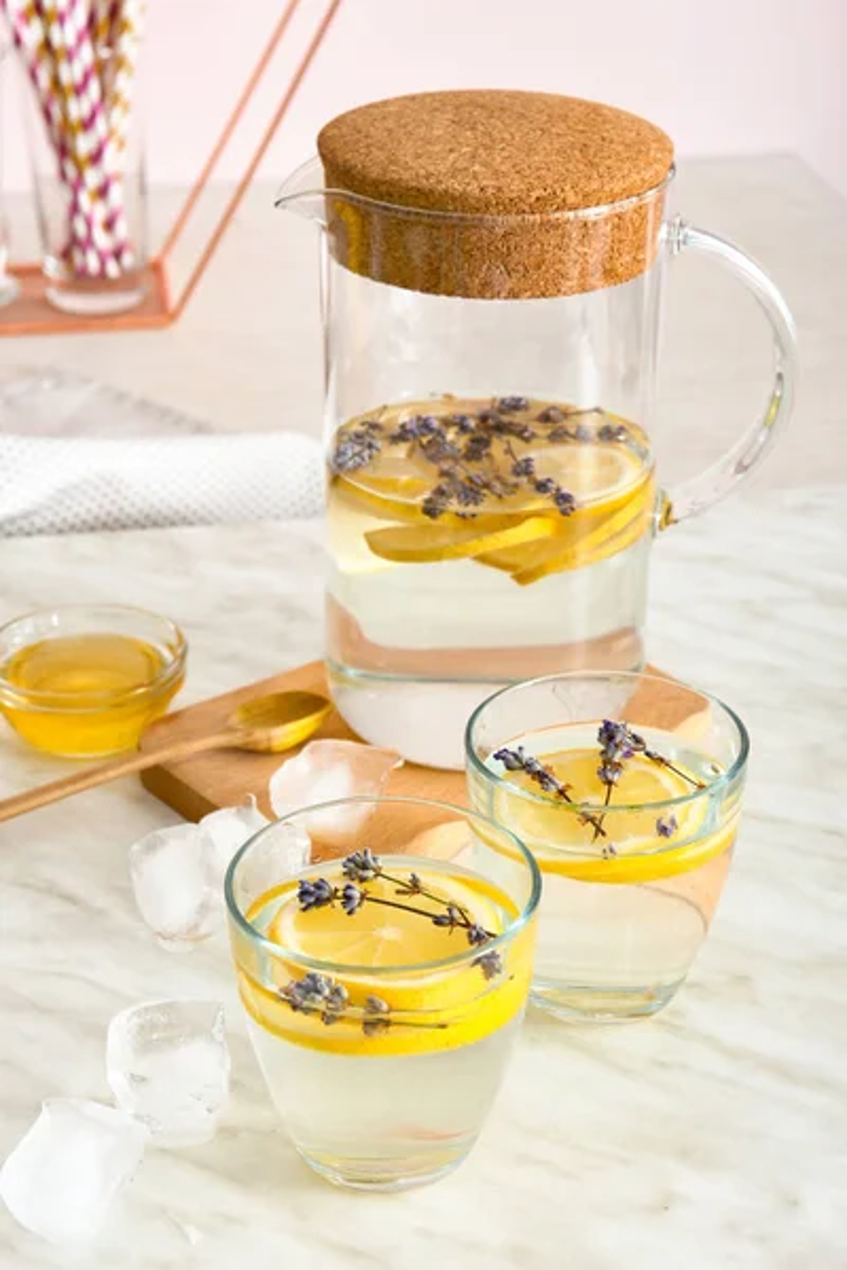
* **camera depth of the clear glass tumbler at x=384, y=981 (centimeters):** 82
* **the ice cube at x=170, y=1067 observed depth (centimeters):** 89
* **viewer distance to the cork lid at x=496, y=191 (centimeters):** 95
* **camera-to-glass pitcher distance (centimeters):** 103
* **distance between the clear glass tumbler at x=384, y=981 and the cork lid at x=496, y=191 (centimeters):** 26
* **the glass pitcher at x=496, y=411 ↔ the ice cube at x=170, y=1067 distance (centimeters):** 26
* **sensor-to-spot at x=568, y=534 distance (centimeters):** 101
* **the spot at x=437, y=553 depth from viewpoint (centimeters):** 101
